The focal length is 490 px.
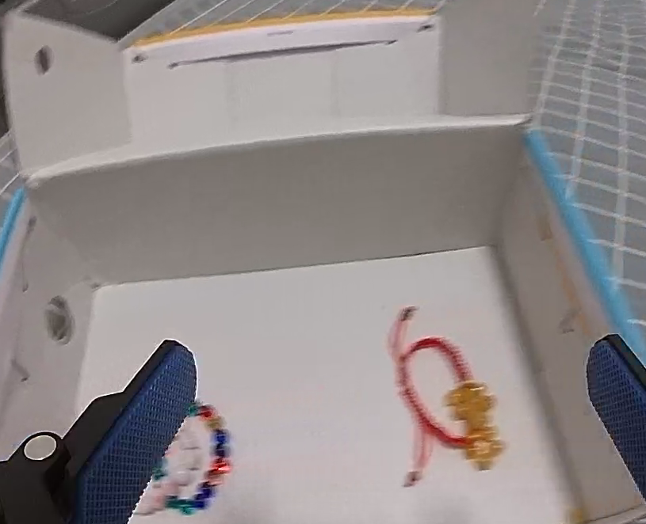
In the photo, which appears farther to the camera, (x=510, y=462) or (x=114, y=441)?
(x=510, y=462)

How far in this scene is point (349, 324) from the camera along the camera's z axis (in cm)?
34.2

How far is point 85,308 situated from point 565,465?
362 millimetres

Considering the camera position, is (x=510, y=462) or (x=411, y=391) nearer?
(x=510, y=462)

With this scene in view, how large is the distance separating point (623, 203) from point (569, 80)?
23.2cm

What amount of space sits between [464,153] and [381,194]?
0.200 ft

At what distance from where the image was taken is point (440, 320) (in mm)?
336

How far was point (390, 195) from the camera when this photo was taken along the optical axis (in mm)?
319

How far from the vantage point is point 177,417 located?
0.106m

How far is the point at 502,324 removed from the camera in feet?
1.073

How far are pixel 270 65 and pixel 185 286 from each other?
25.3 cm

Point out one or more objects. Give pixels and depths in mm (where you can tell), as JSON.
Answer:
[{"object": "multicoloured bead bracelet", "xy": [215, 454]}, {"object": "open white cardboard box", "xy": [275, 209], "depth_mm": 323}]

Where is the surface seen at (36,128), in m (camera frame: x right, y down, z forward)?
(-0.212, -0.089, 0.302)

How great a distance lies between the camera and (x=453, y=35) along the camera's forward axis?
43.1 centimetres

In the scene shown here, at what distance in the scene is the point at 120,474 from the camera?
8.1 centimetres

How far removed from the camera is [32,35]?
29.2cm

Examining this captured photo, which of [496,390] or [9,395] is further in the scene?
[496,390]

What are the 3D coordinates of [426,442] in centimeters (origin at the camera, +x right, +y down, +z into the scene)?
(6.1, 11.4, 28.5)
